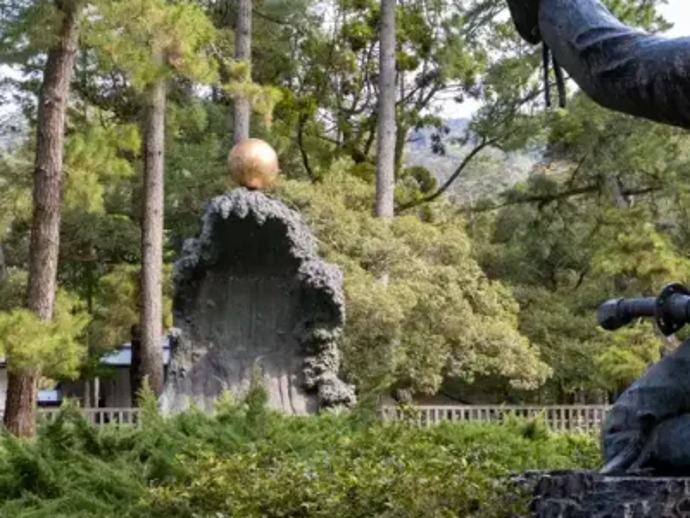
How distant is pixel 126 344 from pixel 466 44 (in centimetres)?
927

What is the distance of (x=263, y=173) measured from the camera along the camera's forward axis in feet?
51.9

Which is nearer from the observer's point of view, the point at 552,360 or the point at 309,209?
the point at 309,209

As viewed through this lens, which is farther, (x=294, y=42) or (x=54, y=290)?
(x=294, y=42)

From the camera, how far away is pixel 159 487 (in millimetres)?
7720

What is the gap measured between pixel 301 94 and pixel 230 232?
13.3m

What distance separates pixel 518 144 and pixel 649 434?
2196 centimetres

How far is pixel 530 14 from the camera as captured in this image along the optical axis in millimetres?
5080

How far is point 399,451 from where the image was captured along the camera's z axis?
22.2 ft

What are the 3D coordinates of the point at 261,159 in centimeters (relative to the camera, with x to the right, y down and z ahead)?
(-101, -120, 1573)

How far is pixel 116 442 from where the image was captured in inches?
394

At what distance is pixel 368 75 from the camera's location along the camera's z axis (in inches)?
1106

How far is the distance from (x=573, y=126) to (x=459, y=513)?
20789 mm

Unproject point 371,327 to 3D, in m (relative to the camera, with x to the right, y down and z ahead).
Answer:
(0.38, 0.95, 18.16)

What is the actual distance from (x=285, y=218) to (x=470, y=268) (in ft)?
20.2

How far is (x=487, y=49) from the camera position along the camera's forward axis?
2714 centimetres

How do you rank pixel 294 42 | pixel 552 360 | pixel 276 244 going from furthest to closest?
pixel 294 42 → pixel 552 360 → pixel 276 244

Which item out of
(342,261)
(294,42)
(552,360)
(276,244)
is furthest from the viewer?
(294,42)

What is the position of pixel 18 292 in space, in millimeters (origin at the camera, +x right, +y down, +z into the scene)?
(-5092, 517, 20569)

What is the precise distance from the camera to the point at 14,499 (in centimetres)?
934

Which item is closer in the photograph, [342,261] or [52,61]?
[52,61]

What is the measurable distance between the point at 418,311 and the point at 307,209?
2.25m

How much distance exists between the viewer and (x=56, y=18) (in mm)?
15084
